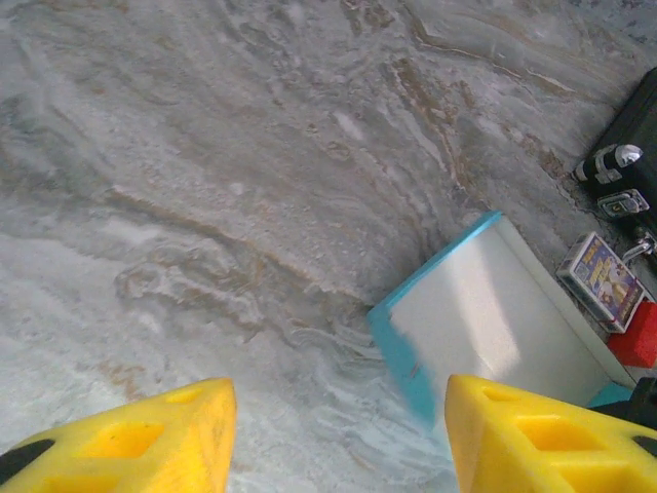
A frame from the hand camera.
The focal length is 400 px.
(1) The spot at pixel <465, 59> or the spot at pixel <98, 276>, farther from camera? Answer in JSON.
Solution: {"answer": "spot at pixel <465, 59>"}
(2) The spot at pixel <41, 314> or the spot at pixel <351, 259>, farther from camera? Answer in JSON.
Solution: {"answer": "spot at pixel <351, 259>"}
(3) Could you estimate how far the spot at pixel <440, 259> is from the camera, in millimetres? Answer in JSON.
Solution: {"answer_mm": 323}
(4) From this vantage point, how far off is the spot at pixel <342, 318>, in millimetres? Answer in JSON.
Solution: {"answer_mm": 323}
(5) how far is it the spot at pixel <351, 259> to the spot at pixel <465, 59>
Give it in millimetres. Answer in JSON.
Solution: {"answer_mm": 247}
